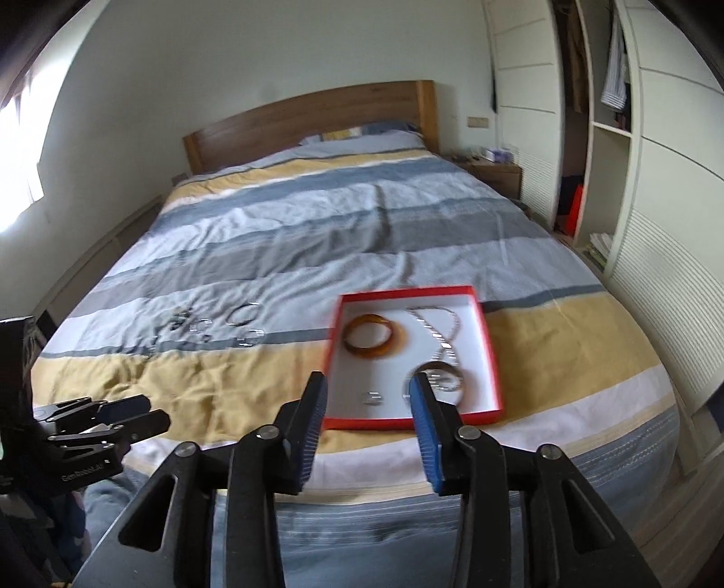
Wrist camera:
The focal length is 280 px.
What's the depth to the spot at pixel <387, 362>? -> Maybe 14.7 inches.
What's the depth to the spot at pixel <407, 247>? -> Maybe 22.6 inches.
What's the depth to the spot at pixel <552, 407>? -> Maybe 10.5 inches.
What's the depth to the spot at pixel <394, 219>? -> Maybe 27.3 inches.
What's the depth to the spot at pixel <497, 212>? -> Maybe 25.4 inches.
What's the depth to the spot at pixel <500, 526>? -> Maybe 1.7 inches.
